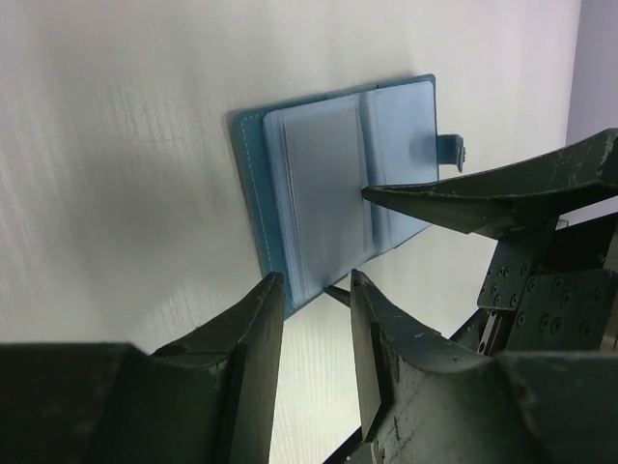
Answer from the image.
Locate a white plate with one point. I don't see a white plate.
What distance is there between the spot at 452,268 and the blue card holder at pixel 333,184 (metres)? Approximately 0.193 m.
Compare the depth of the spot at 504,374 and the spot at 145,65. Which is farther? I think the spot at 145,65.
